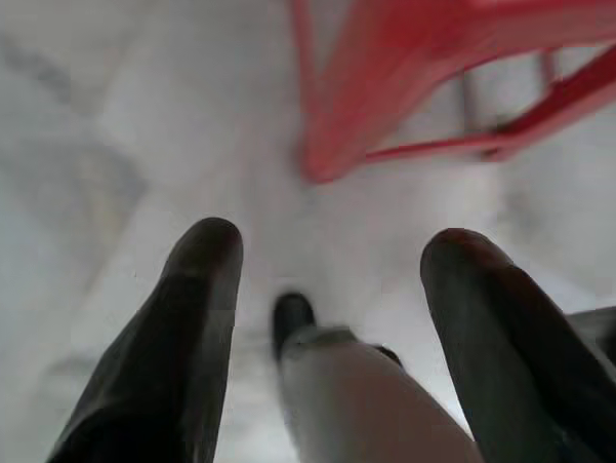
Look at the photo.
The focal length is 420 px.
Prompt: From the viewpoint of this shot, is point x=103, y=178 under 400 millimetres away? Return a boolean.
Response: False

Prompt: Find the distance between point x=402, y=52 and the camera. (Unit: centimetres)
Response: 26.6 centimetres.

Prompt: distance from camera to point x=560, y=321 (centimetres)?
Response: 6.6 centimetres.

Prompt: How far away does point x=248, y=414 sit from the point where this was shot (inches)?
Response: 23.9 inches.

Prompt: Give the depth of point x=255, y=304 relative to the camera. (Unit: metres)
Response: 0.605 metres.

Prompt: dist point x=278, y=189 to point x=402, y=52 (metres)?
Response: 0.357 metres.

